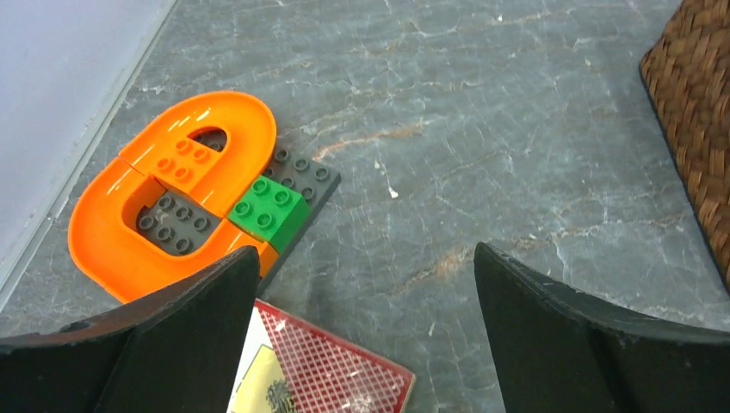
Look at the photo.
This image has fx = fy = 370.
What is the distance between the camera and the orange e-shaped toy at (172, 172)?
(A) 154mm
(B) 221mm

(B)

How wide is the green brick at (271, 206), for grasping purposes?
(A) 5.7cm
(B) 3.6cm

(B)

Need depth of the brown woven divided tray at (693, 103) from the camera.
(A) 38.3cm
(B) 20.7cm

(B)

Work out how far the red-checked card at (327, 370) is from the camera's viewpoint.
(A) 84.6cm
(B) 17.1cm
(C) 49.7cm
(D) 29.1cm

(B)

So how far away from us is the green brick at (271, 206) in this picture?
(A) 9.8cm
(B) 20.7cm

(B)

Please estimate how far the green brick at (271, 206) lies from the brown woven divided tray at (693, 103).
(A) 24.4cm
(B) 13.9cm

(A)

